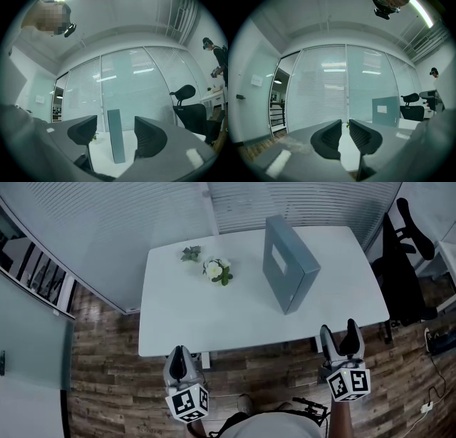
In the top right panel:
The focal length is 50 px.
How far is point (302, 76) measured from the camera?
32.33 inches

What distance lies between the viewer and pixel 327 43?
1.019 m

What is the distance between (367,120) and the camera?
2.284ft

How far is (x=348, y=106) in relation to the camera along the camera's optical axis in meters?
0.724

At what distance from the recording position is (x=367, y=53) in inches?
39.26

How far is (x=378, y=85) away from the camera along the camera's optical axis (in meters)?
0.828

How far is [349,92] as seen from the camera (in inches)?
30.71

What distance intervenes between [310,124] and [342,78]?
2.793ft

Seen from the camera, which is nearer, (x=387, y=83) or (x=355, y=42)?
(x=387, y=83)

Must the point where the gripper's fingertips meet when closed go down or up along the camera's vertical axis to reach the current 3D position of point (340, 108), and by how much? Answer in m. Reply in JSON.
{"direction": "down", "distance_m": 0.180}

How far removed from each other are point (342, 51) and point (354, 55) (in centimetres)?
26.6

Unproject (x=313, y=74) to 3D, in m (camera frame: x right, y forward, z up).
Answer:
(-0.501, 0.832, 0.286)

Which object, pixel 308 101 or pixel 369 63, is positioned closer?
pixel 308 101

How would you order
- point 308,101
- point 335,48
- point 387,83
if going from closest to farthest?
point 308,101, point 387,83, point 335,48

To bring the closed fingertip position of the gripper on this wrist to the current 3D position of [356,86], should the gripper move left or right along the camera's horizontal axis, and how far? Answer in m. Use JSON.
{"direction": "right", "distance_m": 0.214}

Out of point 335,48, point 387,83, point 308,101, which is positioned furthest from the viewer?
point 335,48

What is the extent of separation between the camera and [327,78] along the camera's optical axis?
82.0 cm

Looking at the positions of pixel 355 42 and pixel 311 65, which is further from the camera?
pixel 355 42

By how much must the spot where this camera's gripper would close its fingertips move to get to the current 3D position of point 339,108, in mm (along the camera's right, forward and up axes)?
(-44, 611, -189)

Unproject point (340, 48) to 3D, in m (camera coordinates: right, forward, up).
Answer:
(-0.049, 1.005, 0.946)

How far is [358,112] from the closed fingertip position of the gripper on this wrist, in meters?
0.689

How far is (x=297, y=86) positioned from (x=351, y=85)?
911 mm

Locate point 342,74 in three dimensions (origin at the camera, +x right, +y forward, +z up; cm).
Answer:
(-0.7, 84.8, 28.3)

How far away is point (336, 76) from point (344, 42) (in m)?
0.971

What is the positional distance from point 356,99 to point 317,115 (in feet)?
1.993

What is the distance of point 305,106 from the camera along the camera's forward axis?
27.75 inches

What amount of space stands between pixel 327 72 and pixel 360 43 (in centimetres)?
120.1
